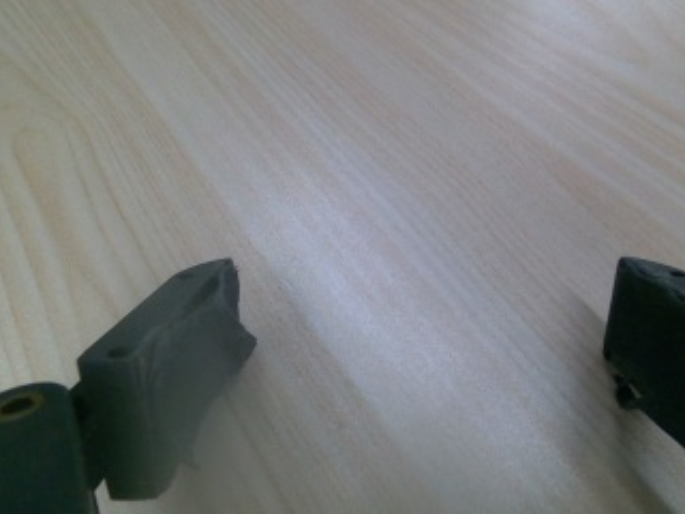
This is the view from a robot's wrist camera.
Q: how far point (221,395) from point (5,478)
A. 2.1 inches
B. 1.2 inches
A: A. 2.1 inches
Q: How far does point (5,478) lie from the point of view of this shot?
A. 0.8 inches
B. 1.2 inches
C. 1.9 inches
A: C. 1.9 inches
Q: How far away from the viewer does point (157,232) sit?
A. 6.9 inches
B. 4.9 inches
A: B. 4.9 inches
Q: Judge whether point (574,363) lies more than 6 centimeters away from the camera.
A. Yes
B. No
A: A. Yes
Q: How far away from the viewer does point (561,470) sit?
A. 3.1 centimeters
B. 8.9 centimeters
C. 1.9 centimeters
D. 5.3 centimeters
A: B. 8.9 centimeters
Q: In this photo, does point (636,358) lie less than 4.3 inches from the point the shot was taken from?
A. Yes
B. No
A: A. Yes
